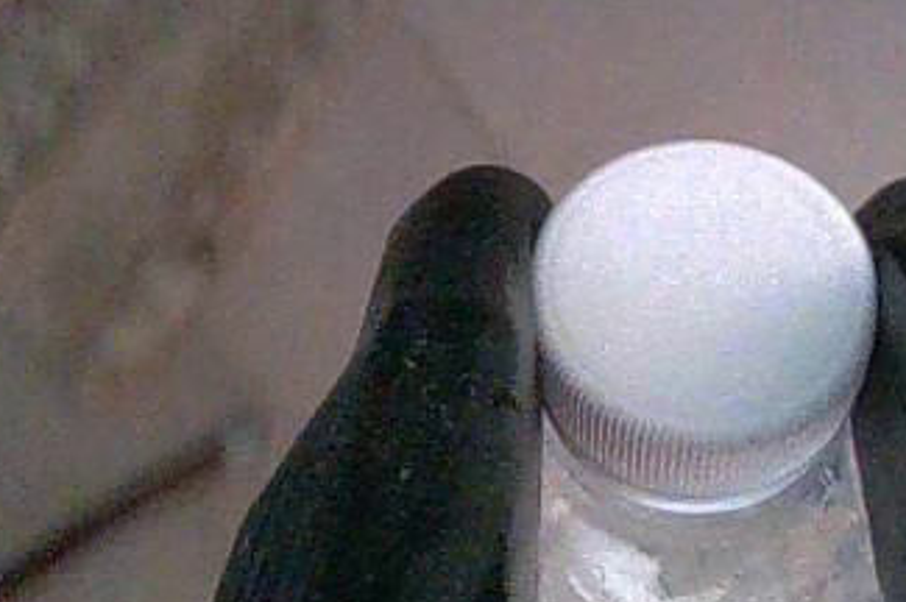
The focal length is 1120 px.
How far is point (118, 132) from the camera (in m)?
0.772
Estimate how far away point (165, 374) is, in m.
0.778
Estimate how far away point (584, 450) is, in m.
0.086
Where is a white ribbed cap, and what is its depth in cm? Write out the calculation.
Position in the image: (706, 285)
Edges: (703, 143), (703, 500)
Apparent size = 500 - 143 = 357 px
Real size: about 2.8 cm
Distance = focal length * real size / apparent size = 1120 * 2.8 / 357 = 8.8 cm
